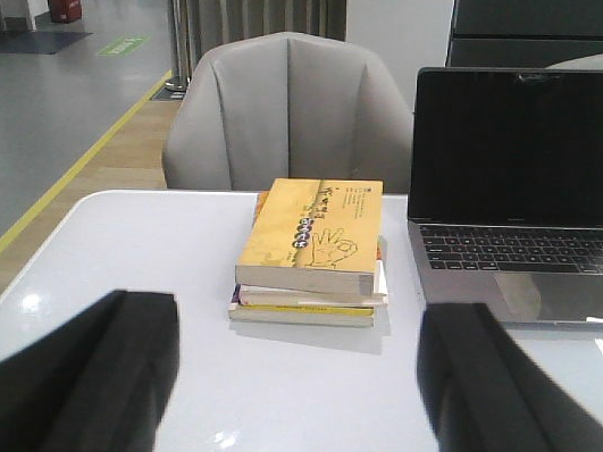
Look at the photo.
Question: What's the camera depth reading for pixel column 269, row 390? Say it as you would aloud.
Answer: twenty inches

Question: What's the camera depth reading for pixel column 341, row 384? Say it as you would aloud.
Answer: twenty-one inches

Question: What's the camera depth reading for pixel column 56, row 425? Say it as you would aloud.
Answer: three inches

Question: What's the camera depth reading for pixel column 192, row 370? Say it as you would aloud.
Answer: twenty-one inches

